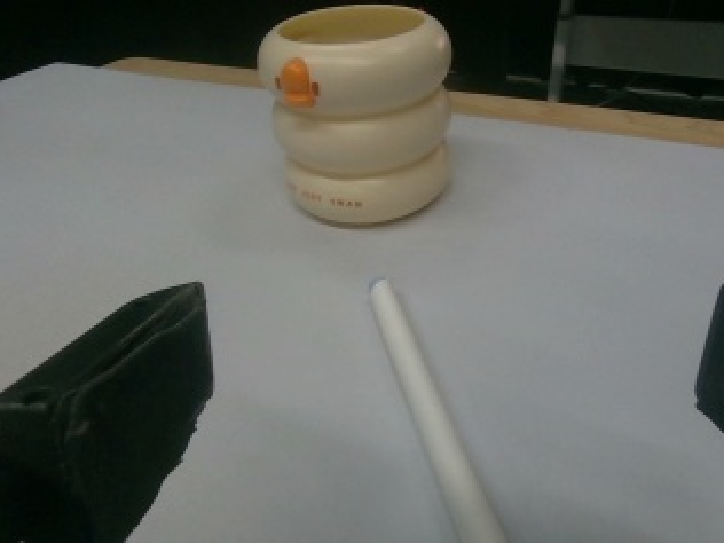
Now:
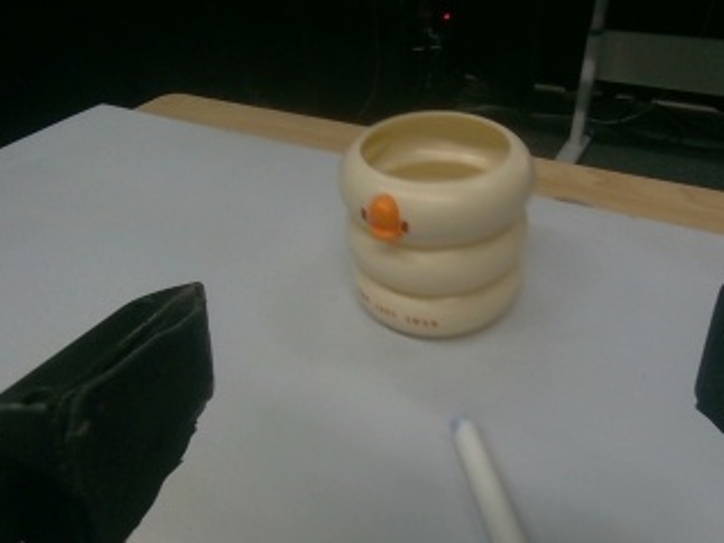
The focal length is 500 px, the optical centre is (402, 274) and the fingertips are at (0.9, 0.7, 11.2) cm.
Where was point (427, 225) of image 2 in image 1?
[338, 86]
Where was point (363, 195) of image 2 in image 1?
[276, 65]
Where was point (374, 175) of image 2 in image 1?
[288, 44]
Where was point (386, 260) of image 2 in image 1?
[304, 134]
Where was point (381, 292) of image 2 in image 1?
[307, 178]
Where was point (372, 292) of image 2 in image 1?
[299, 180]
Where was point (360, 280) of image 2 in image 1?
[289, 172]
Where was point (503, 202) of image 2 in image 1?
[416, 67]
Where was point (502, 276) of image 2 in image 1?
[426, 157]
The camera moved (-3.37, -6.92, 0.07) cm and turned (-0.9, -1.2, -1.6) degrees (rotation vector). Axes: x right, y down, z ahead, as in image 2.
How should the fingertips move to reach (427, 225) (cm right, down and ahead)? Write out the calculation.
In image 1: (338, 86)
Lens distortion: small
Without the rotation = (338, 86) rotated by (0.9, 1.2, 1.6) degrees = (354, 76)
Parallax in y = 76 - 225 = -149 px
Pixels from centre = 76 - 274 = -198 px
Depth = (focal length * move down - pixels from centre * move ahead) / parallax = (500 * (-6.92) - (-198) * 0.07) / (-149) = (-3460 - (-13.86)) / (-149) = -3446.14 / (-149) = 23.1 cm
Right of the camera = (x - centre x) * depth / focal length = (427 - 402) * 23.1 / 500 = 1.2 cm
Down from the camera = (y - centre y) * depth / focal length = (225 - 274) * 23.1 / 500 = -2.3 cm
From the fingertips = (right, down, depth) - fingertips = (1.2, -2.3, 23.1) - (0.9, 0.7, 11.2) = (0.3, -3.0, 11.9) cm
Is that point where the fingertips would close? no
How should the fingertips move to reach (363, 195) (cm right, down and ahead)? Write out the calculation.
In image 1: (276, 65)
Lens distortion: small
Without the rotation = (276, 65) rotated by (0.9, 1.2, 1.6) degrees = (292, 53)
Parallax in y = 53 - 195 = -142 px
Pixels from centre = 53 - 274 = -221 px
Depth = (focal length * move down - pixels from centre * move ahead) / parallax = (500 * (-6.92) - (-221) * 0.07) / (-142) = (-3460 - (-15.47)) / (-142) = -3444.53 / (-142) = 24.3 cm
Right of the camera = (x - centre x) * depth / focal length = (363 - 402) * 24.3 / 500 = -1.9 cm
Down from the camera = (y - centre y) * depth / focal length = (195 - 274) * 24.3 / 500 = -3.8 cm
From the fingertips = (right, down, depth) - fingertips = (-1.9, -3.8, 24.3) - (0.9, 0.7, 11.2) = (-2.8, -4.5, 13.1) cm
Is that point where the fingertips would close? no
